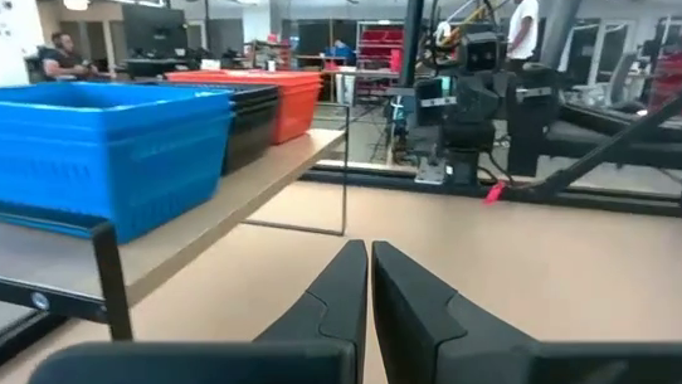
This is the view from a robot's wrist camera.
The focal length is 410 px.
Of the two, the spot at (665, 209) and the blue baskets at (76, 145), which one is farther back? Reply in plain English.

I think the spot at (665, 209).

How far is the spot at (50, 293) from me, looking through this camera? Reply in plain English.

Somewhere near 17.8 cm.

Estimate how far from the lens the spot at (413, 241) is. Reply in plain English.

Its depth is about 54.0 cm.

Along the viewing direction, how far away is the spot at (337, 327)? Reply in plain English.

It's 6.2 cm away.

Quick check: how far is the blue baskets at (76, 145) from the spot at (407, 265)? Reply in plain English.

About 18.5 cm, straight-line.

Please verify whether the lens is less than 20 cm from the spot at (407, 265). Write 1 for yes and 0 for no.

1

